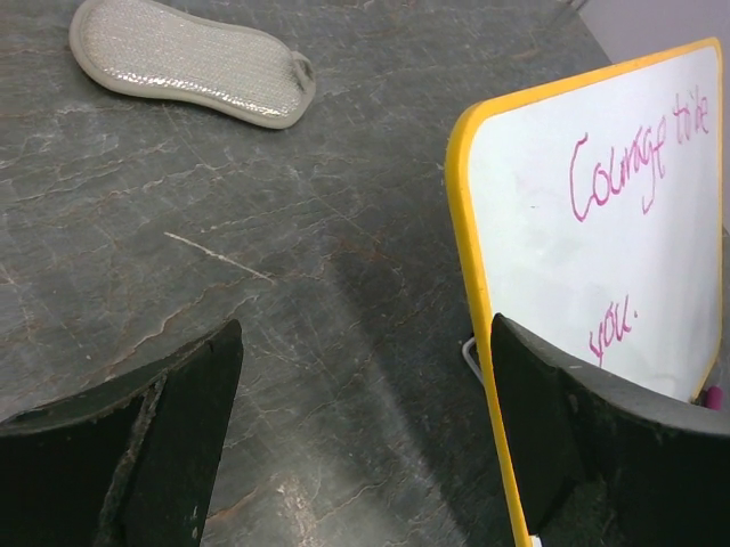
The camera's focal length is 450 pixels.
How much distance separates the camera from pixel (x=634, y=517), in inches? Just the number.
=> 2.8
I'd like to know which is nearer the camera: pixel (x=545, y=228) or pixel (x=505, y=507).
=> pixel (x=545, y=228)
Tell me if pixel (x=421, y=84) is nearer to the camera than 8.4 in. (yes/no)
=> no
